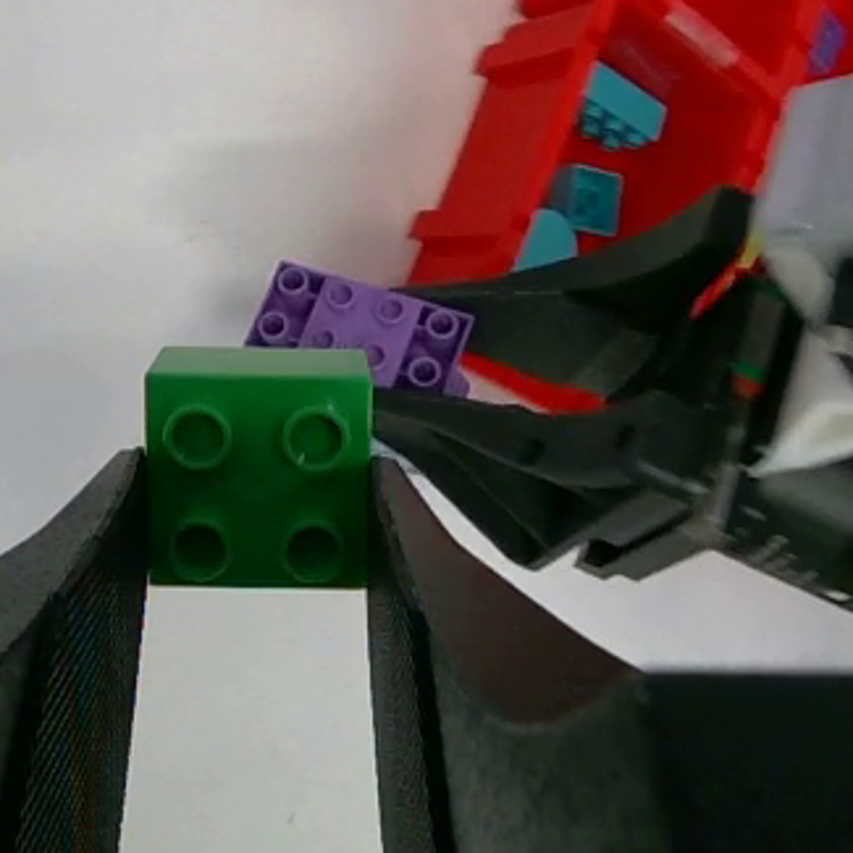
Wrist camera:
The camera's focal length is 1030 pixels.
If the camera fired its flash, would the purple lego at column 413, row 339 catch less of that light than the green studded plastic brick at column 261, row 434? yes
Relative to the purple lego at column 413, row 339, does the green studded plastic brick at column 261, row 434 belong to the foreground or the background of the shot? the foreground
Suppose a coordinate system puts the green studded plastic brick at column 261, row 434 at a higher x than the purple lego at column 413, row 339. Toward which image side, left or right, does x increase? left
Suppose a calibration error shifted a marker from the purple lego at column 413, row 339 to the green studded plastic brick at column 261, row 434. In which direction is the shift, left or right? left
